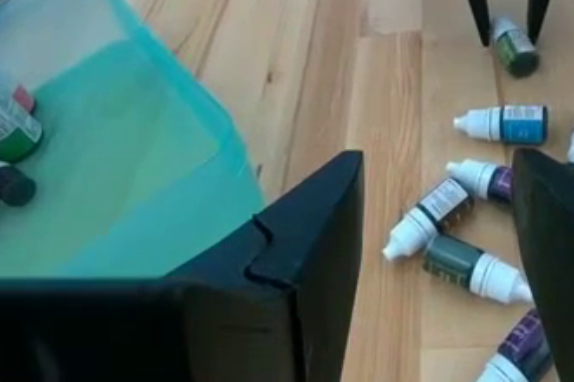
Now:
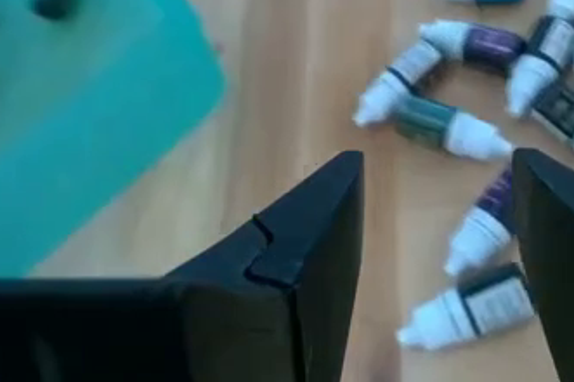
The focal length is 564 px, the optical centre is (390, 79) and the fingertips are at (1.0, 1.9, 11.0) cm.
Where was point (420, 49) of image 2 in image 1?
[448, 187]
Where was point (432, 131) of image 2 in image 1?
[457, 270]
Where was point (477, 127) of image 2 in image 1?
[501, 270]
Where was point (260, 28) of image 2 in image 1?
[298, 153]
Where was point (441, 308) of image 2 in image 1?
out of view
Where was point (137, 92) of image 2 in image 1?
[183, 216]
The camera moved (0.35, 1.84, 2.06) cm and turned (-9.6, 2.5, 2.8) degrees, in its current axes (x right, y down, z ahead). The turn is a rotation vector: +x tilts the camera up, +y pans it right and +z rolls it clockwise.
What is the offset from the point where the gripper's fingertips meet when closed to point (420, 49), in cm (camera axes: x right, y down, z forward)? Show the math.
Match in image 1: (448, 187)
Lens distortion: small
Corrected for the turn = (448, 187) rotated by (9.6, -2.5, -2.8) degrees = (425, 89)
Parallax in y = 89 − 49 = 40 px
Pixels from centre = 89 − 79 = 10 px
Depth = (focal length × move down − pixels from centre × move ahead) / parallax = (564 × 1.84 − 10 × 2.06) / 40 = (1037.76 − 20.6) / 40 = 1017.16 / 40 = 25.4 cm
Right of the camera = (x − centre x) × depth / focal length = (420 − 390) × 25.4 / 564 = 1.4 cm
Down from the camera = (y − centre y) × depth / focal length = (49 − 79) × 25.4 / 564 = -1.4 cm
Offset = (right, down, depth) − fingertips = (1.4, -1.4, 25.4) − (1.0, 1.9, 11.0) = (0.4, -3.3, 14.4) cm
Between the fingers? no
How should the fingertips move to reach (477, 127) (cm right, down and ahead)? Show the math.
Match in image 1: (501, 270)
Lens distortion: small
Corrected for the turn = (501, 270) rotated by (9.6, -2.5, -2.8) degrees = (478, 164)
Parallax in y = 164 − 127 = 37 px
Pixels from centre = 164 − 79 = 85 px
Depth = (focal length × move down − pixels from centre × move ahead) / parallax = (564 × 1.84 − 85 × 2.06) / 37 = (1037.76 − 175.1) / 37 = 862.66 / 37 = 23.3 cm
Right of the camera = (x − centre x) × depth / focal length = (477 − 390) × 23.3 / 564 = 3.6 cm
Down from the camera = (y − centre y) × depth / focal length = (127 − 79) × 23.3 / 564 = 2.0 cm
Offset = (right, down, depth) − fingertips = (3.6, 2.0, 23.3) − (1.0, 1.9, 11.0) = (2.6, 0.1, 12.3) cm
Between the fingers? no
